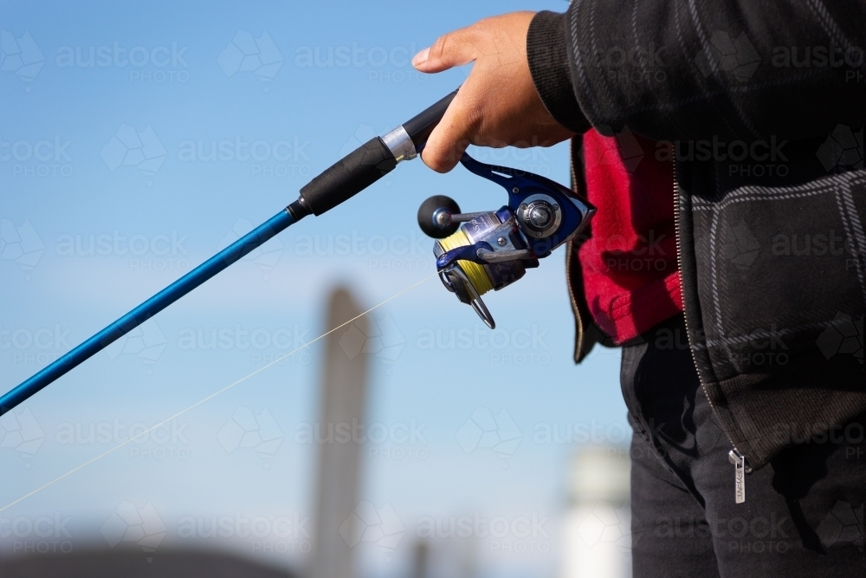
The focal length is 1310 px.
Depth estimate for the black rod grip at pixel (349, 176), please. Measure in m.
0.964 meters
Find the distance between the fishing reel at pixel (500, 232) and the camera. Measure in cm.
93.5 centimeters
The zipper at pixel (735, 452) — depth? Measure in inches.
31.9 inches
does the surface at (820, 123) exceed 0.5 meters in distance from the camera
yep
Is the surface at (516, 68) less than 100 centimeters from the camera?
yep
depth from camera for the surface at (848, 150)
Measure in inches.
31.1 inches
